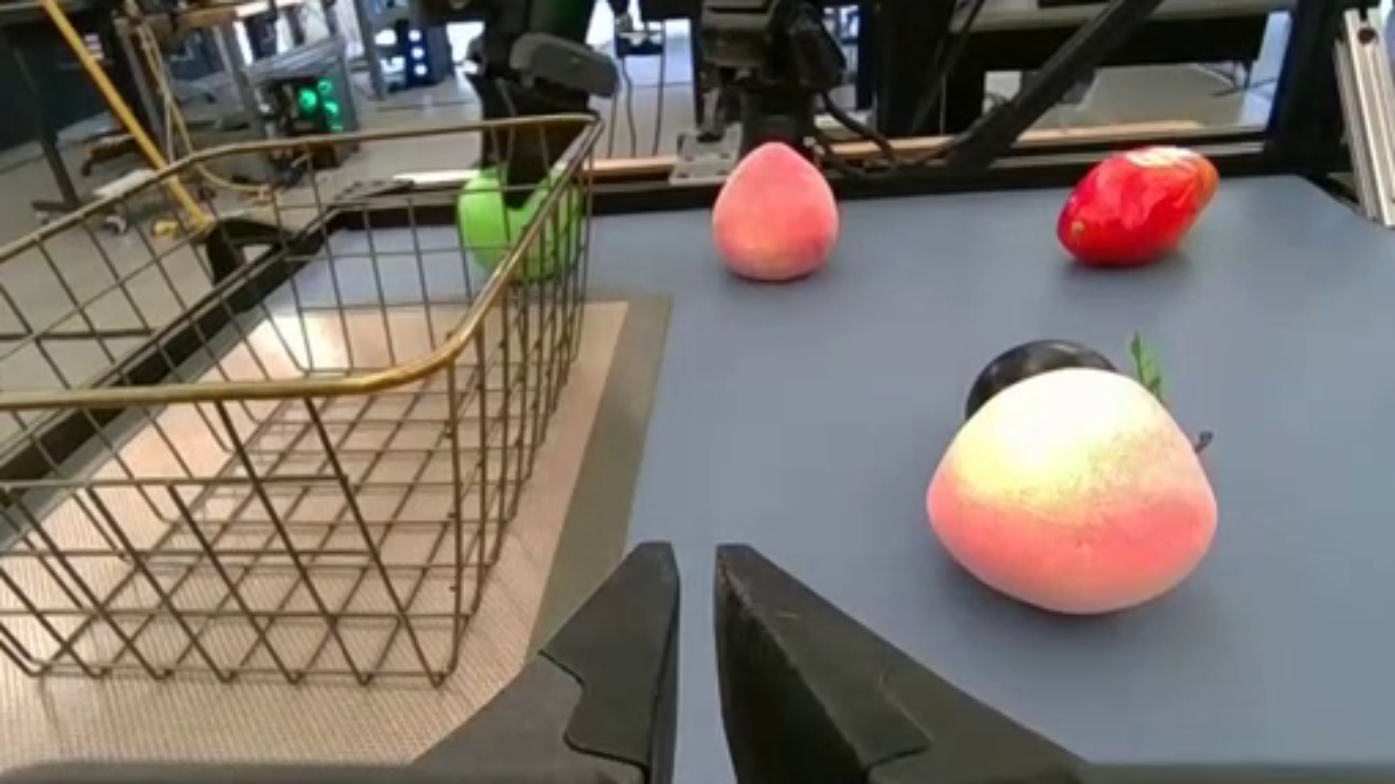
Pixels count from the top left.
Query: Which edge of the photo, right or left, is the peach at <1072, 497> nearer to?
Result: right
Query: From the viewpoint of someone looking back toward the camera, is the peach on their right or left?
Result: left
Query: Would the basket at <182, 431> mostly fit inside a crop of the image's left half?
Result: yes
